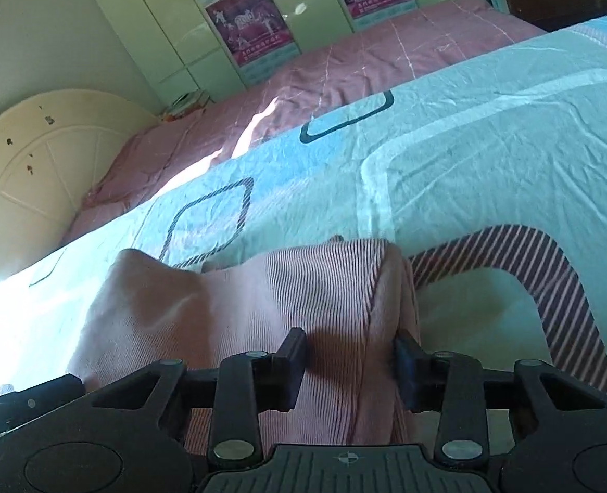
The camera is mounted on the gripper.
Please determine how far apart pixel (342,72) and pixel (305,109) are.
[A] 0.12m
[B] 0.25m
[C] 0.53m
=> B
Please determine how far apart pixel (192,159) and pixel (63,196) are.
[A] 1.33m
[B] 0.94m
[C] 0.66m
=> C
Please determine how far apart pixel (578,208) and pixel (374,20) are.
[A] 3.67m
[B] 2.20m
=> B
Is the separation between pixel (305,109) and the camera under 2.5m?
[A] No
[B] Yes
=> B
Which of pixel (142,156) and pixel (192,159) is at the greater distance from the camera?
[A] pixel (192,159)
[B] pixel (142,156)
=> B
I'm checking: pixel (63,196) further than 3m from the camera?
[A] Yes
[B] No
=> B
